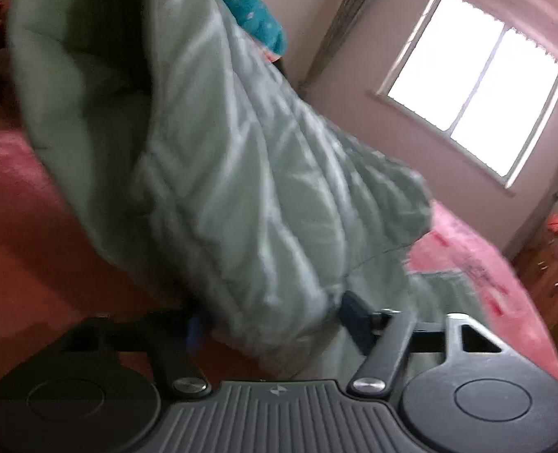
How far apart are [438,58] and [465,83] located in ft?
0.990

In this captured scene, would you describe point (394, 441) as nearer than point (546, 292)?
Yes

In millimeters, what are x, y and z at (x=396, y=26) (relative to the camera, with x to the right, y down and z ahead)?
(939, -1640, 1971)

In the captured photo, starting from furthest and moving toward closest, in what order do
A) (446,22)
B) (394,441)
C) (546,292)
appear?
(446,22) → (546,292) → (394,441)

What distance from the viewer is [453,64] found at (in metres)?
1.922

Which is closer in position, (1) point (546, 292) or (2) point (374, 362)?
(2) point (374, 362)

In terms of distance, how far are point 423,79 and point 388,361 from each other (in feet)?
8.511

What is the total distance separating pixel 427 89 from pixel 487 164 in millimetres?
763

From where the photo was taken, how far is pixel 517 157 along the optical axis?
1828 mm

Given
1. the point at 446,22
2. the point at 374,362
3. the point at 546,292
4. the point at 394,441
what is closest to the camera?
the point at 394,441

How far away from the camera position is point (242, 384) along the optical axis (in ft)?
0.196

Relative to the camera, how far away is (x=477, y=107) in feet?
6.296

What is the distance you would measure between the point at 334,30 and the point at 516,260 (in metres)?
2.329

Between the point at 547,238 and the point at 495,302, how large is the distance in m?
1.795

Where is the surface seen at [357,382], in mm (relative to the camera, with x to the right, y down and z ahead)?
(17, 35, 60)

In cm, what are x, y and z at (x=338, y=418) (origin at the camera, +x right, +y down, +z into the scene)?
(1.1, 3.7, 4.9)

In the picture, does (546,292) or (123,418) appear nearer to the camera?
(123,418)

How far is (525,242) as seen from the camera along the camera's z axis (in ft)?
5.845

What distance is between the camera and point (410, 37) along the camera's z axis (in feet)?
6.400

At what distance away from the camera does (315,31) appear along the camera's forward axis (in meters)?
2.168

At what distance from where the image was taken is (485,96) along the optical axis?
186.8 centimetres

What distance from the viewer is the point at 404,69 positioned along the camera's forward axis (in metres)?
2.107

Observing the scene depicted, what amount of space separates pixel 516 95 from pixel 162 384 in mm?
2769
